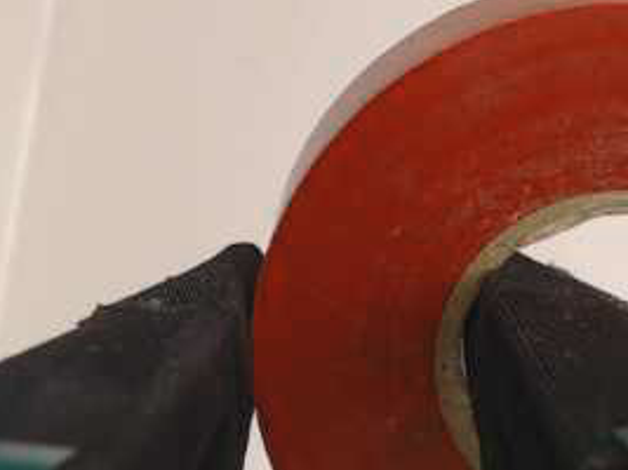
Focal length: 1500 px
(1) The spot at pixel (97, 294) is how far from the camera in millimetres? A rough figure will do. Number only.
Solution: 374
(2) What depth would a depth sensor at the camera report for the spot at pixel (212, 41) in millimetres? A rough figure will do. Number only.
Solution: 365
(3) Can you estimate how far the spot at pixel (48, 76) is from the spot at pixel (182, 29) in millimetres? A rough figure will do. Number only.
Solution: 35
(4) What depth would a depth sensor at the camera report for the spot at pixel (48, 76) in millimetres? A rough figure will do. Number only.
Solution: 370
(5) Is the spot at pixel (43, 163) more distant from the camera than 200mm? True or false?
Solution: True
